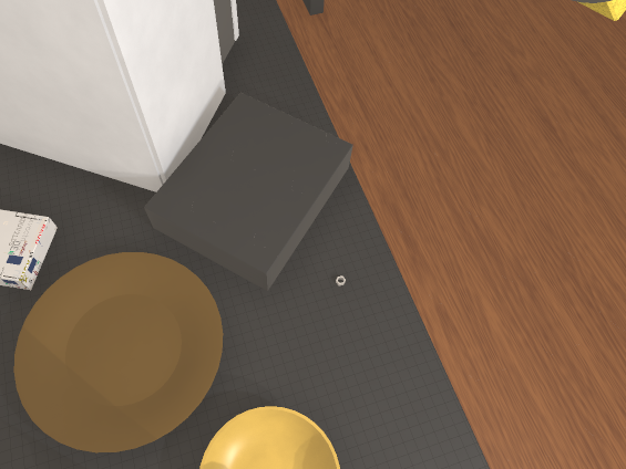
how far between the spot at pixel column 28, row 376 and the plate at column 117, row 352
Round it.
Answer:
Just about 3 inches.
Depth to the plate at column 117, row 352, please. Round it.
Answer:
21 inches from the camera.
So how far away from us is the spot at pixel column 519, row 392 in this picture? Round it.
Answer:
Approximately 50 inches.
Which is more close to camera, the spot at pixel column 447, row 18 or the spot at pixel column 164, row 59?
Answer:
the spot at pixel column 164, row 59
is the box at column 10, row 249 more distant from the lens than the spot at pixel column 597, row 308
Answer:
no
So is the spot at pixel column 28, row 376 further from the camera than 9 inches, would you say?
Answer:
yes
